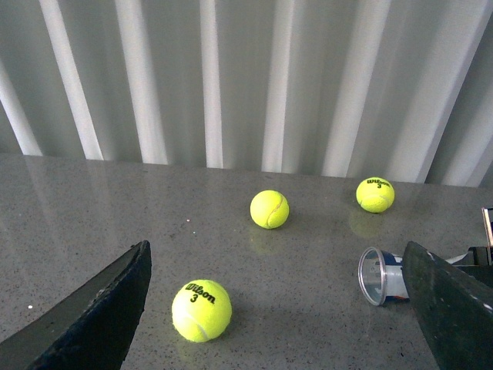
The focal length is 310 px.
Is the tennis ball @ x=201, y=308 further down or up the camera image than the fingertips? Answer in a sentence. The tennis ball @ x=201, y=308 is further down in the camera image.
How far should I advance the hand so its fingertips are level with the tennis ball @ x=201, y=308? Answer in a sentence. Ignoring sideways offset, the tennis ball @ x=201, y=308 is ahead of the fingertips along the gripper's axis by 0.144 metres.
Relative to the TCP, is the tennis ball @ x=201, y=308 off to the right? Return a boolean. false
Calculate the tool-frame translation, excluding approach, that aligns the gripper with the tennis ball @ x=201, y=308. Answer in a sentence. To line the gripper up with the tennis ball @ x=201, y=308 in its own frame, it should move 0.057 metres left and 0.206 metres down.
